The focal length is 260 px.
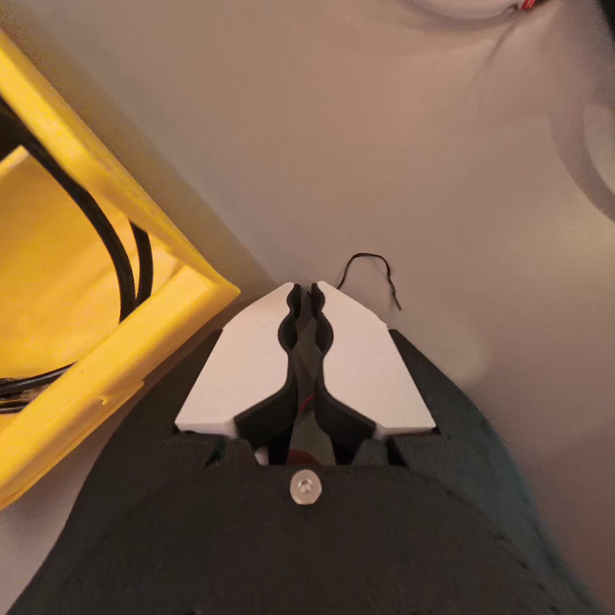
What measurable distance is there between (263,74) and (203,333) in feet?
0.505

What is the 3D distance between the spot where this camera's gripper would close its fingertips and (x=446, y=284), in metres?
0.077

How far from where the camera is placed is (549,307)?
0.467 feet

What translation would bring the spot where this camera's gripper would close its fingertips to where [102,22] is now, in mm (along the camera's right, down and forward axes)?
(-121, -158, 10)

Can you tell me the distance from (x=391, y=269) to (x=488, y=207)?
0.214 feet

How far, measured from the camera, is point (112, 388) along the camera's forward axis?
9.8cm

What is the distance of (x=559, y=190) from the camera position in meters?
0.145

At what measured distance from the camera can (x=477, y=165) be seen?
5.76 inches

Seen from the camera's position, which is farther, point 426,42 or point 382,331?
point 426,42

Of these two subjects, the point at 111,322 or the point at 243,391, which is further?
the point at 111,322

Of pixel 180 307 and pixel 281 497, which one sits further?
pixel 180 307

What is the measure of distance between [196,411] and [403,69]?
20.2 centimetres

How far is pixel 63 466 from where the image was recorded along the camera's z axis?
5.54 inches

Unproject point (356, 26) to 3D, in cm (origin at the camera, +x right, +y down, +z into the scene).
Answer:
(2.9, -16.3, 15.0)

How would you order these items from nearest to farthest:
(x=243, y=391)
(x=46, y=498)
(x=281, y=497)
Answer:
(x=281, y=497) → (x=243, y=391) → (x=46, y=498)

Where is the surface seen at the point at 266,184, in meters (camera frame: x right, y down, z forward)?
(-0.024, -0.071, 0.148)

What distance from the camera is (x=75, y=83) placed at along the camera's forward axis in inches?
5.95

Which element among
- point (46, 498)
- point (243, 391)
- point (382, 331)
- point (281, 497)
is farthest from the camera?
point (46, 498)

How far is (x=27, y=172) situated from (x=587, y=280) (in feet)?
1.052

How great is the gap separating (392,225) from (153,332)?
129 millimetres

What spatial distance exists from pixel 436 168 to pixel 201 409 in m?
0.166

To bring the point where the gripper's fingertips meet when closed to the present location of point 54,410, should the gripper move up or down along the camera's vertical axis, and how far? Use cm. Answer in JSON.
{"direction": "down", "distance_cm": 4.8}

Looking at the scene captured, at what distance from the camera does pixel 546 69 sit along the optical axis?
0.483ft

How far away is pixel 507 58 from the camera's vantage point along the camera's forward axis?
0.148 meters

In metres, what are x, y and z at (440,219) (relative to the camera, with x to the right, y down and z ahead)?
(0.075, -0.050, 0.146)

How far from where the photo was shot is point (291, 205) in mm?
147

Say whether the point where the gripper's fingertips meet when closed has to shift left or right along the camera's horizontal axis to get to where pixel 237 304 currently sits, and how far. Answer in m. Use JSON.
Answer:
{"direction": "left", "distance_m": 0.040}
